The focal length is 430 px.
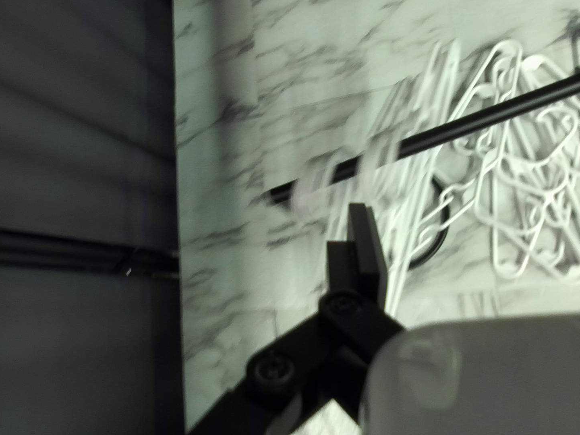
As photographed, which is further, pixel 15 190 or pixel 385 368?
pixel 15 190

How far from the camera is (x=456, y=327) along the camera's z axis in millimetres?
80

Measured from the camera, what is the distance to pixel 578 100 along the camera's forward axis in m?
0.528

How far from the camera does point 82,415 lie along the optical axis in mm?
647

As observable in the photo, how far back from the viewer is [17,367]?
0.578m

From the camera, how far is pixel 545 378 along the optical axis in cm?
6.9

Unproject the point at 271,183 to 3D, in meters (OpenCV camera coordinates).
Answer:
(-0.027, -0.051, 0.678)

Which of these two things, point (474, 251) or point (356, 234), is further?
point (474, 251)

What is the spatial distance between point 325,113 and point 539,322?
2.007 ft

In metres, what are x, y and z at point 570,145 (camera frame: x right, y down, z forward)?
(0.341, -0.088, 0.523)

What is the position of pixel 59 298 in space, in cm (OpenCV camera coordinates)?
(-33.2, 11.7, 65.3)

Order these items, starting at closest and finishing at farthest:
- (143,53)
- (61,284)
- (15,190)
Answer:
(15,190) → (61,284) → (143,53)

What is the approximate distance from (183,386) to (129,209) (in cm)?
32.4

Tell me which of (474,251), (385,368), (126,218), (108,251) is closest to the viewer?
(385,368)

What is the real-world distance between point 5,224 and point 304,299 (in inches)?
15.82

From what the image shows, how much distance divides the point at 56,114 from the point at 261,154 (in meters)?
0.317

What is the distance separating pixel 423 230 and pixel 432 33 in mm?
287

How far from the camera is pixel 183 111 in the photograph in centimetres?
77.0

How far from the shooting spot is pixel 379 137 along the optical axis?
0.266 m

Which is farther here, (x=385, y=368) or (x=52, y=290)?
(x=52, y=290)

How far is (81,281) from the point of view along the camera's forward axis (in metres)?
0.695

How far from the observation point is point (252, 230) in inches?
26.59
